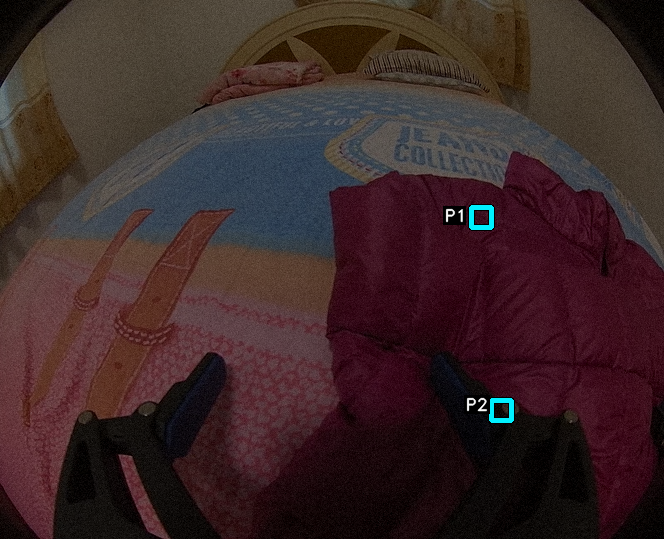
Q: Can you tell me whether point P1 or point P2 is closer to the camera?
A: Point P2.
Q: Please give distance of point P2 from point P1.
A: 5.0 inches.
